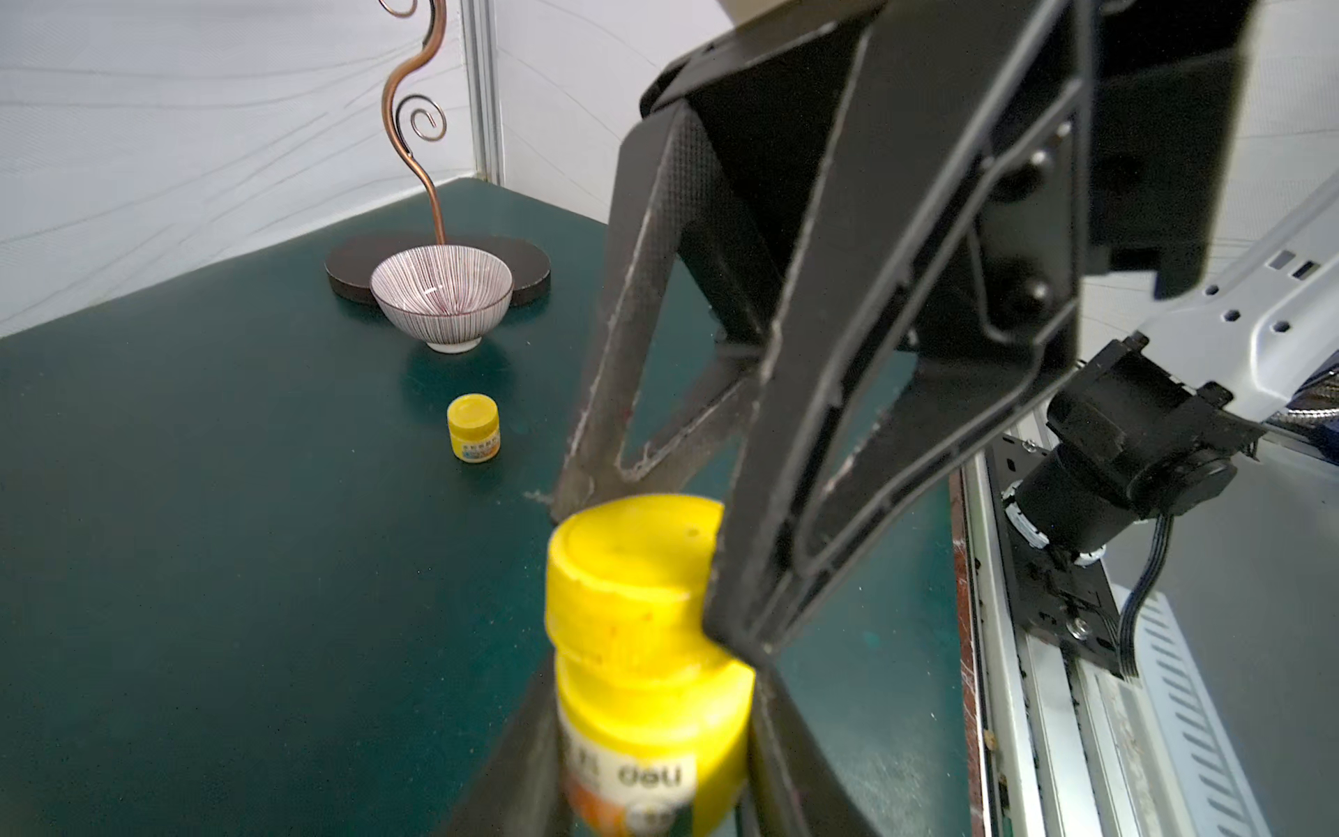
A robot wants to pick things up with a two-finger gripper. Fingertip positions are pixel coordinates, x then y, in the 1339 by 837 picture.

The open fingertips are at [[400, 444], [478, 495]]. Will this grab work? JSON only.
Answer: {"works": false, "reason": "misses"}

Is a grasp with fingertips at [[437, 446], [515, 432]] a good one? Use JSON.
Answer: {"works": true}

